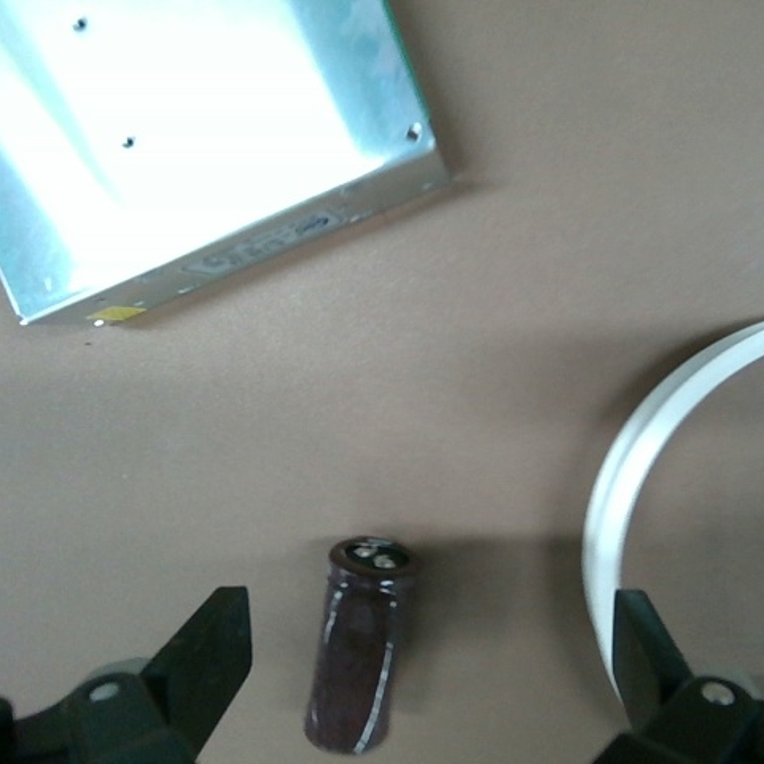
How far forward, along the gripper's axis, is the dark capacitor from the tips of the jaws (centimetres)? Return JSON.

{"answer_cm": 2.7}

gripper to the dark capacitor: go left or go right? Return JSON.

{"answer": "left"}

